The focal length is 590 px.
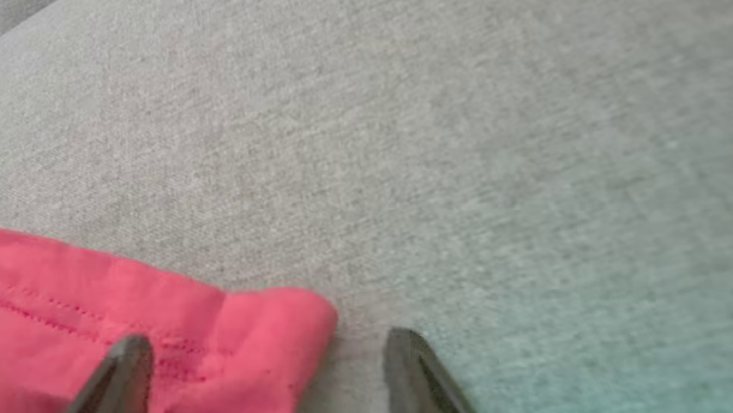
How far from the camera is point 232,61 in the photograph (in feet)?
0.550

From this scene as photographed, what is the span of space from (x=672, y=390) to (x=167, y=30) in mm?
172

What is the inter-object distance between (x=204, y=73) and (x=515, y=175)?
95 mm

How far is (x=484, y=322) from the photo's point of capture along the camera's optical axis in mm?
101

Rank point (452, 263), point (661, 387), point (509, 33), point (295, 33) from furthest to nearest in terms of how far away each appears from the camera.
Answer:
1. point (295, 33)
2. point (509, 33)
3. point (452, 263)
4. point (661, 387)

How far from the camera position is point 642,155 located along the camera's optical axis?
11.2cm

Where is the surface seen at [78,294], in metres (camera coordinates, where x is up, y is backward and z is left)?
(-0.019, -0.123, 0.064)

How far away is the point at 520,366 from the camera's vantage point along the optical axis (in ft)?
0.314

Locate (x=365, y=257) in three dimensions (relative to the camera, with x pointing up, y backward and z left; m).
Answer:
(-0.010, -0.115, 0.000)

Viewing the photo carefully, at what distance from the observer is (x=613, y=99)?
120 mm

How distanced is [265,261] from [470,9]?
74 mm

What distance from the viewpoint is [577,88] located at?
124 millimetres

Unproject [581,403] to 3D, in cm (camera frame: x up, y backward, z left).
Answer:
(-2.9, -9.0, -3.1)

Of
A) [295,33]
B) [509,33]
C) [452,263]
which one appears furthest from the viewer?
[295,33]

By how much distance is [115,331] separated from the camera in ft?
0.382

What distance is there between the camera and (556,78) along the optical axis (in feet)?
0.417

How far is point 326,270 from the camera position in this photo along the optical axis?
0.380 ft

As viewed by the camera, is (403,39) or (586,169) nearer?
(586,169)

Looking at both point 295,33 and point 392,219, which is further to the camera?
point 295,33

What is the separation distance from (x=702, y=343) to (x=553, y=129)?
4.6 centimetres

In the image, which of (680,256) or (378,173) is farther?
(378,173)

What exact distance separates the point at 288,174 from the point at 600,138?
61mm

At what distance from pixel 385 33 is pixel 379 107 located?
24 millimetres
